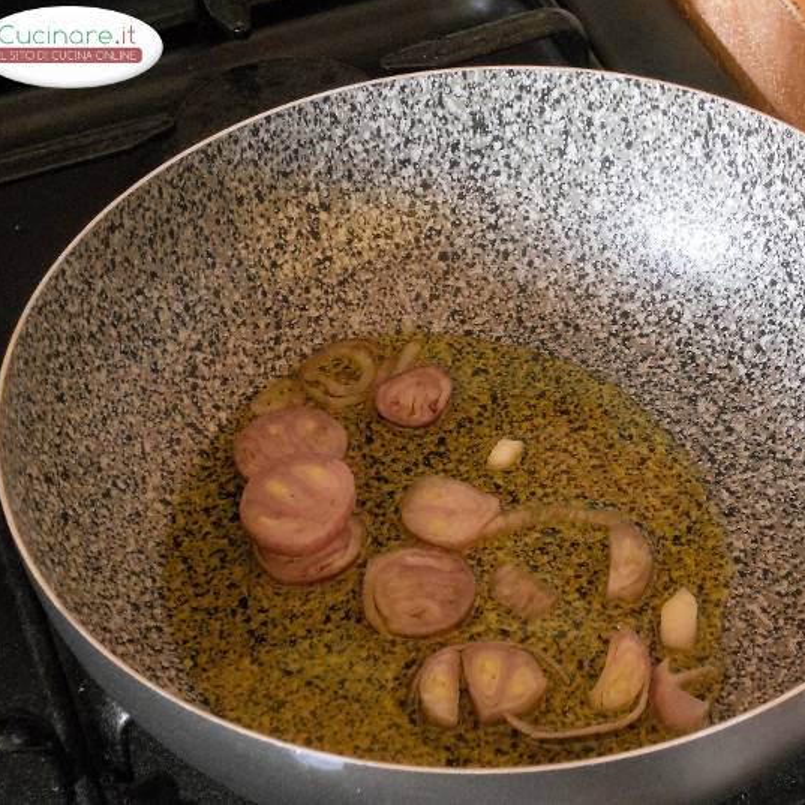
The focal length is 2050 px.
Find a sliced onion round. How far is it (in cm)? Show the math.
Position in the image: (297, 504)
Opposite edges: (246, 529), (351, 477)
Span in pixels = √((351 - 246)² + (529 - 477)²) = 117 px
True span ≈ 3.6 cm
Depth = focal length · true span / span in pixels = 2050 · 3.6 / 117 = 63.1 cm
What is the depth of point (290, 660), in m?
0.61
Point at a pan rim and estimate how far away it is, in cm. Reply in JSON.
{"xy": [486, 771], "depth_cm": 49.7}
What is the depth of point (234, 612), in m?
0.62
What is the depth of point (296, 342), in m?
0.71
